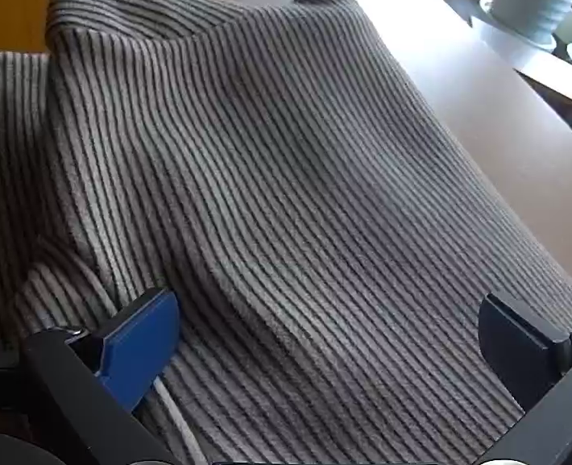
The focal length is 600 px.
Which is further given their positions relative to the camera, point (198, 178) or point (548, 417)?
point (198, 178)

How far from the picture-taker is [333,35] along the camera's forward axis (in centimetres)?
23.9

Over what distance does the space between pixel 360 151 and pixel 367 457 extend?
4.26 inches

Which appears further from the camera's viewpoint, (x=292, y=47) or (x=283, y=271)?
(x=292, y=47)

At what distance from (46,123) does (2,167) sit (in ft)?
0.13

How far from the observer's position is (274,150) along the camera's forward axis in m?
0.19

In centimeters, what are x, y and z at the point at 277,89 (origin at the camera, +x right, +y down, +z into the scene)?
(-0.3, -5.0, 20.9)

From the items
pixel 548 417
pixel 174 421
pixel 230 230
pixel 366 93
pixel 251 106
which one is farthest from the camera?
pixel 366 93

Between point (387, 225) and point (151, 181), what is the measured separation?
0.252 feet

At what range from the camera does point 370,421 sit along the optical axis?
15.1 centimetres

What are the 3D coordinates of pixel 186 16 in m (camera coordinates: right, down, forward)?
(-0.038, -0.080, 0.214)

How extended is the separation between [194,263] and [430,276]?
0.08 meters

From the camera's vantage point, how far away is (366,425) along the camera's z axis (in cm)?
15.0

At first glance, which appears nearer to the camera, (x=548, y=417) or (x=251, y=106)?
(x=548, y=417)

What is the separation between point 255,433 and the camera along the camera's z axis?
0.466 feet

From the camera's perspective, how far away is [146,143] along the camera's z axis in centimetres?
17.1

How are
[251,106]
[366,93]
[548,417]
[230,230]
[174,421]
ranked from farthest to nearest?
[366,93]
[251,106]
[230,230]
[174,421]
[548,417]

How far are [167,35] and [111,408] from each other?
6.17 inches

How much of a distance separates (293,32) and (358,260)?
102mm

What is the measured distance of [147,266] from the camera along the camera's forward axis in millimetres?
154

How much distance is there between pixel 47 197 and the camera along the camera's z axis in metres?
0.15

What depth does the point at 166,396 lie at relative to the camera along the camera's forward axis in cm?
14.0

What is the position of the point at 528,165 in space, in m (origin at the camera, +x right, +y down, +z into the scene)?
(0.140, -0.037, 0.329)
